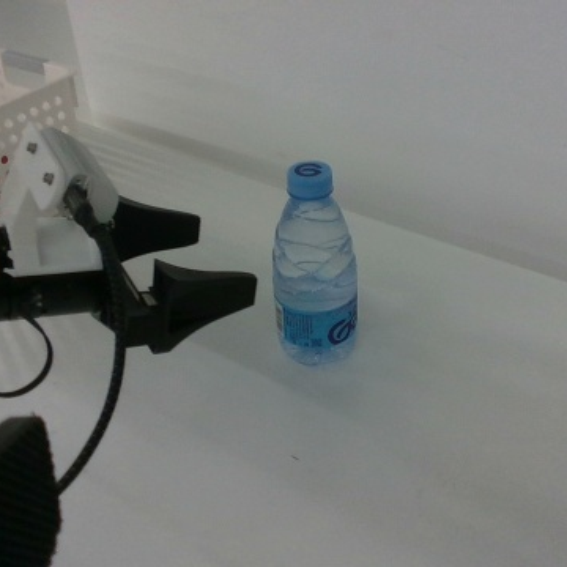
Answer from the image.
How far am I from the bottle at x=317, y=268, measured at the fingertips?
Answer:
About 40.9 cm
